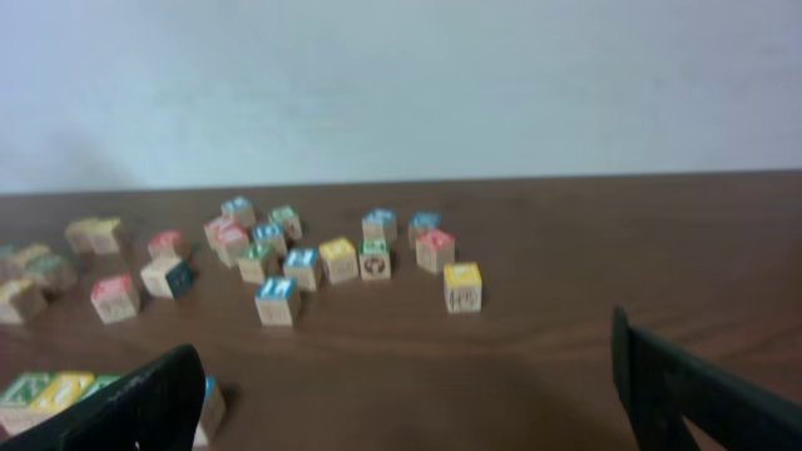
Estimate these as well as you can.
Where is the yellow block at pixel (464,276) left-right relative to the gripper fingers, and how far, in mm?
right: 57 millimetres

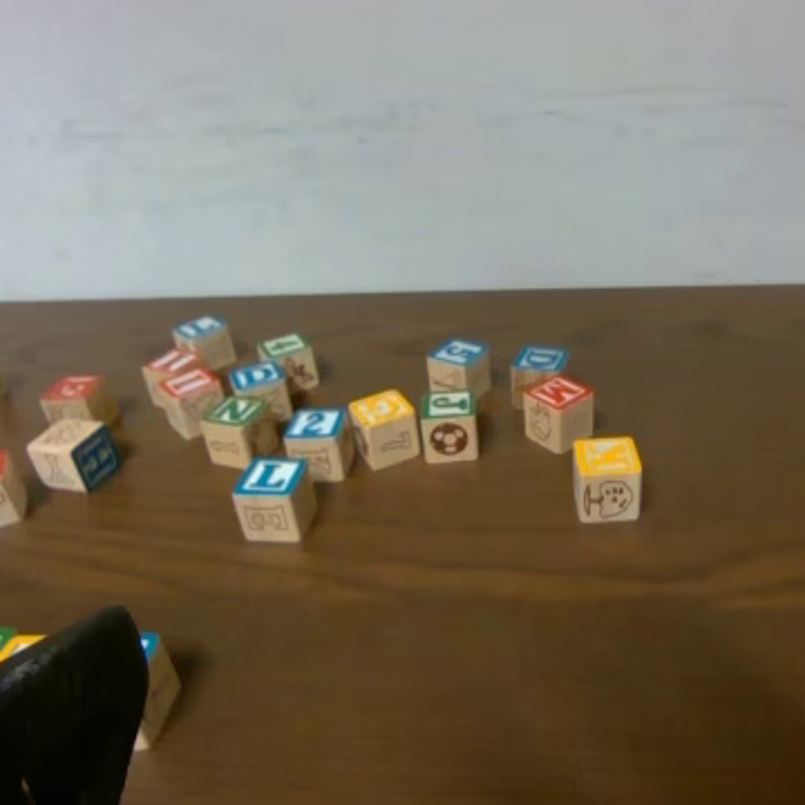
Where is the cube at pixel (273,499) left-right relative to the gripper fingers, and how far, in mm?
left: 107 millimetres

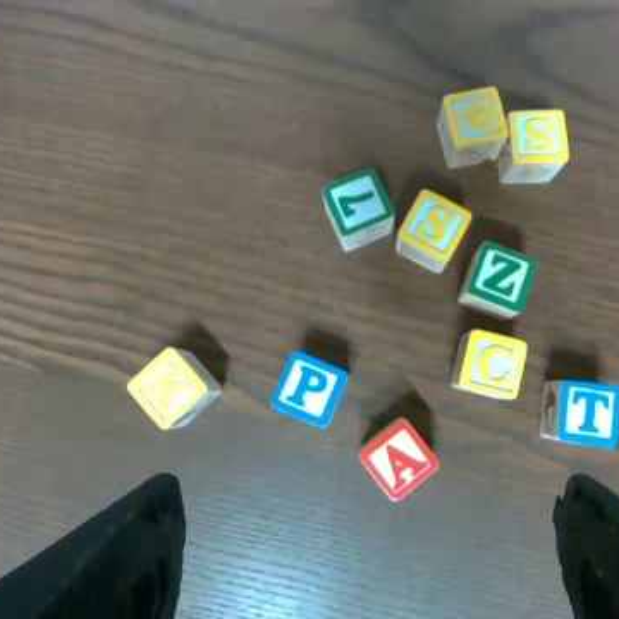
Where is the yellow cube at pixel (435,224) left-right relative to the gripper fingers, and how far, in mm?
right: 37 millimetres

